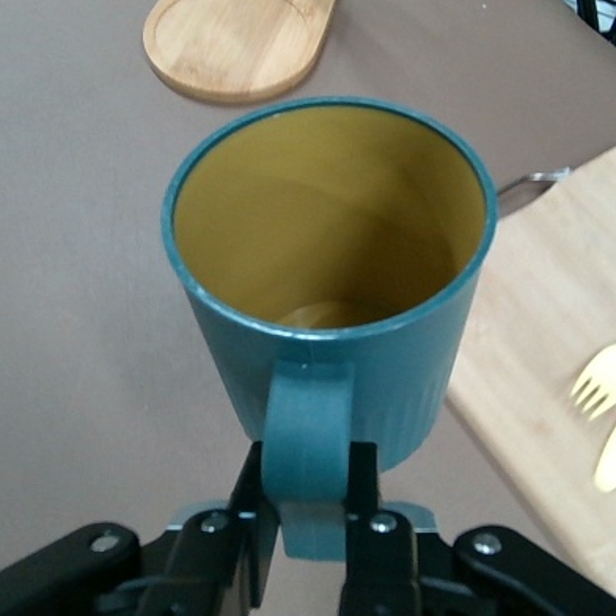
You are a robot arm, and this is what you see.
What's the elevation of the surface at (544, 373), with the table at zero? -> 1.6 cm
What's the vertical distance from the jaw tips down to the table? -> 16.1 cm
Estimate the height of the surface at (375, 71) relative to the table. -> 0.0 cm
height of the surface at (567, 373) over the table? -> 1.6 cm
